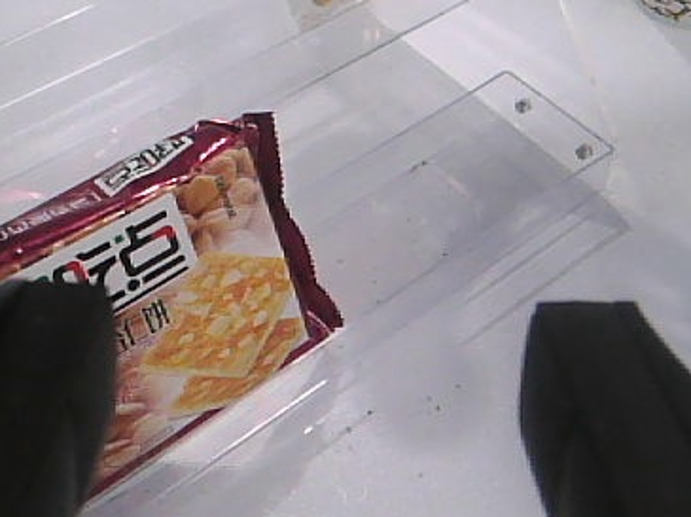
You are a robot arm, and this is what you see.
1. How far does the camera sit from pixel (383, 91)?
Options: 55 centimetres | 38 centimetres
55 centimetres
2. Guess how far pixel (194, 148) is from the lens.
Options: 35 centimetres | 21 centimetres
35 centimetres
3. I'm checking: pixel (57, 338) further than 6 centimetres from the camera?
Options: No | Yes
Yes
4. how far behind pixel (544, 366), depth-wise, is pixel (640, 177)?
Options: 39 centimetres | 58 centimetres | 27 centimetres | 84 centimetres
39 centimetres
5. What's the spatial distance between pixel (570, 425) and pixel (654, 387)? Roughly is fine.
1 centimetre.
